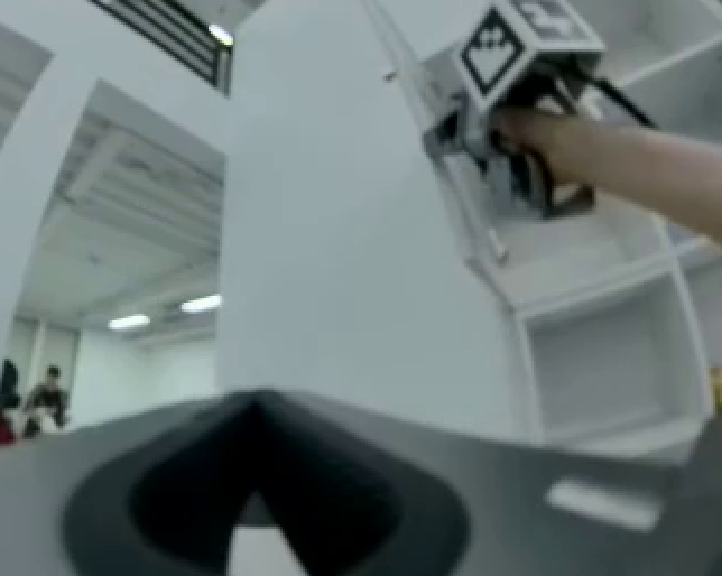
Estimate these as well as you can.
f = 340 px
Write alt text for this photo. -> A hand holds a device topped with a patterned marker cube beside white shelves, seen from a low, tilted gripper camera.
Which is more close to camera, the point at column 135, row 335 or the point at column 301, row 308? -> the point at column 301, row 308
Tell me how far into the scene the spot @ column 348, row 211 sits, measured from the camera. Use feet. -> 3.6 feet
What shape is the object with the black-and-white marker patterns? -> Cube-shaped, like a box
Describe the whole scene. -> A tilted, wide-angle view looks up at a large white panel and white open shelving inside a bright room. At the upper right, an arm reaches in holding a device with a marker cube on it, while a dark gripper fills the bottom of the view. On the left, an opening shows a ceiling with lit lamps and people in the background.
